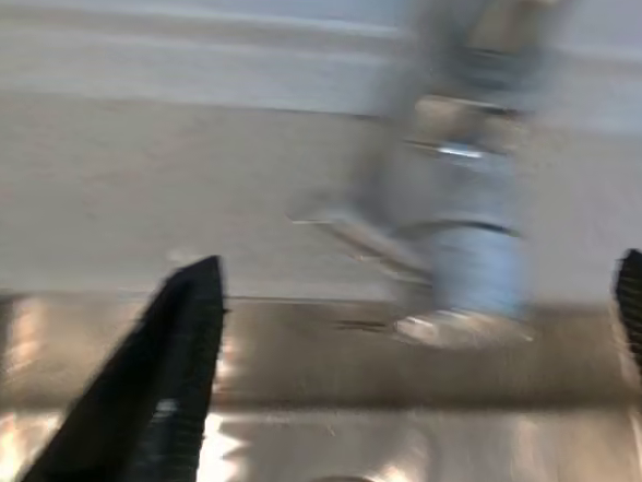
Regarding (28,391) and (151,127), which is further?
(28,391)

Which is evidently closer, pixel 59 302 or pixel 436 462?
pixel 59 302

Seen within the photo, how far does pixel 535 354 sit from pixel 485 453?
0.495ft

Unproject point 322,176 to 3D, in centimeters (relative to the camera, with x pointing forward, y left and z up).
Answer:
(36.2, -0.1, 3.2)

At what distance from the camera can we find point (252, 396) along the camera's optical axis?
485mm

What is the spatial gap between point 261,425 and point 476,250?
313 mm

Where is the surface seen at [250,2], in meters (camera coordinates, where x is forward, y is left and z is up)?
(0.309, 0.029, 0.099)

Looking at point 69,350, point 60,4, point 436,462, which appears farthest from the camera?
point 436,462

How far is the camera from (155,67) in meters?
0.345

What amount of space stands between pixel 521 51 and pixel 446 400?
32.2cm

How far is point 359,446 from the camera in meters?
0.530

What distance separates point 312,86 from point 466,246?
0.133m

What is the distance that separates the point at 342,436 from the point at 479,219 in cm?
31.0

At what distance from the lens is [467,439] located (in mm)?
539

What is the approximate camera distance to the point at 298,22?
0.319 meters

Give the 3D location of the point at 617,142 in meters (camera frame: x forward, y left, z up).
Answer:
(0.394, -0.167, 0.055)

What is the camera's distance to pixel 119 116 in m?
0.358

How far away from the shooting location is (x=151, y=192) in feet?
1.139

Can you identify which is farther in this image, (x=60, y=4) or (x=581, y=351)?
(x=581, y=351)

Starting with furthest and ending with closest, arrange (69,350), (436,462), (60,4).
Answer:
(436,462)
(69,350)
(60,4)

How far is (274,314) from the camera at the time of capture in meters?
0.353

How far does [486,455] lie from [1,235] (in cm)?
38.3

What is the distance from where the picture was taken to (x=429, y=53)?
0.268m
